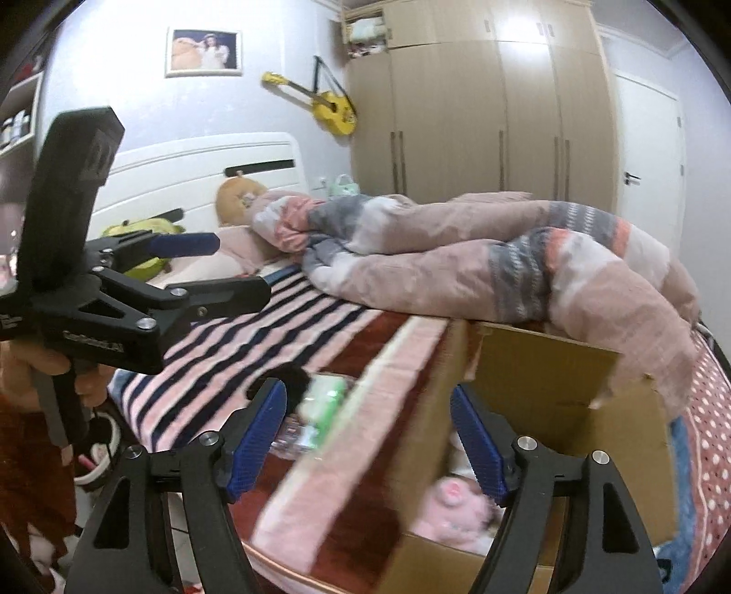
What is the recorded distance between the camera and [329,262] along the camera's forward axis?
791mm

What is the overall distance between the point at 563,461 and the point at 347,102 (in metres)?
2.51

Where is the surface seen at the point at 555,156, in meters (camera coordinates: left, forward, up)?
(-1.325, 1.394, 1.072)

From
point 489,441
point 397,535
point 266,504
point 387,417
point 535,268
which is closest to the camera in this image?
point 489,441

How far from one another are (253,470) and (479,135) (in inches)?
86.63

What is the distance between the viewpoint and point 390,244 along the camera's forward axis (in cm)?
68.9

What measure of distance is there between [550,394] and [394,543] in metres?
0.21

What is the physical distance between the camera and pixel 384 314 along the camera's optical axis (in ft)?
2.06

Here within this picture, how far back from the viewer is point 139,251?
5.77 inches

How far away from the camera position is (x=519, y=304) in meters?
0.51

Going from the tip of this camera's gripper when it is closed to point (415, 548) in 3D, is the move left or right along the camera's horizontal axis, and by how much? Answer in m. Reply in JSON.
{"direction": "right", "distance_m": 0.031}

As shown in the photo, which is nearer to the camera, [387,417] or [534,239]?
[387,417]

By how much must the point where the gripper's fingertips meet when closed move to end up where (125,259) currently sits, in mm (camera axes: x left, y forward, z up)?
(160, 5, 71)

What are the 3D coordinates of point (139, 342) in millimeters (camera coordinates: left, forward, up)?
(81, 77, -11)

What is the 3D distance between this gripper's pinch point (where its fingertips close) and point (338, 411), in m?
0.27

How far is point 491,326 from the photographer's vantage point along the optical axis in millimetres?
205

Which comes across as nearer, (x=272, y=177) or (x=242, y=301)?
(x=242, y=301)

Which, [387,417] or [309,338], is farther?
[309,338]

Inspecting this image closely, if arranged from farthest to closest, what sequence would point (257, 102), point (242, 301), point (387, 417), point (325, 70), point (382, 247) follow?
point (325, 70) → point (257, 102) → point (382, 247) → point (387, 417) → point (242, 301)

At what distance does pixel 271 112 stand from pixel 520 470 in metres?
1.98

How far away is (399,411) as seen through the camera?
367mm

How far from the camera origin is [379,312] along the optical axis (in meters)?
0.64

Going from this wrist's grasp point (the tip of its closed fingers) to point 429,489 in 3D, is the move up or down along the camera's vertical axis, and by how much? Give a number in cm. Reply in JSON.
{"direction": "down", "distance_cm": 11.3}

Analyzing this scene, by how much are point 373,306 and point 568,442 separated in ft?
1.68

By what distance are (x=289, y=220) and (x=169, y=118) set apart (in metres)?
0.93

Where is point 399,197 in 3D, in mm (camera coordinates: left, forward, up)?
(-125, 954, 414)

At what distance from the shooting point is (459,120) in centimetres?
162.1
